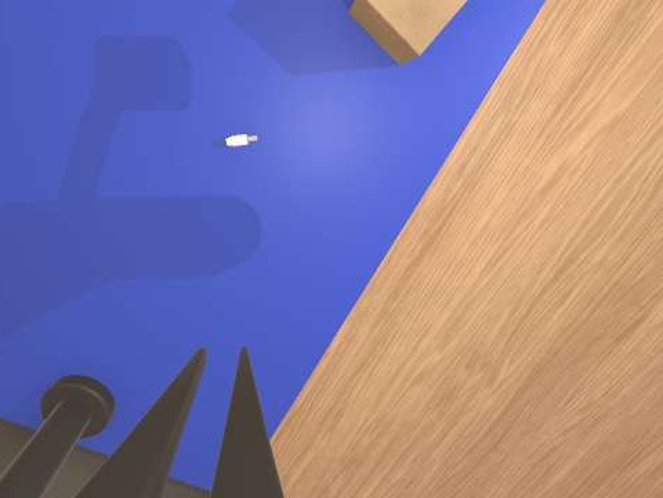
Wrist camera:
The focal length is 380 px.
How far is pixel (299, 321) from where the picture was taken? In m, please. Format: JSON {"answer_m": 0.480}
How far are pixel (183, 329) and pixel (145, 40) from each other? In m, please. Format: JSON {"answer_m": 0.327}
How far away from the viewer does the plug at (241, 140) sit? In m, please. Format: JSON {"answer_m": 0.390}
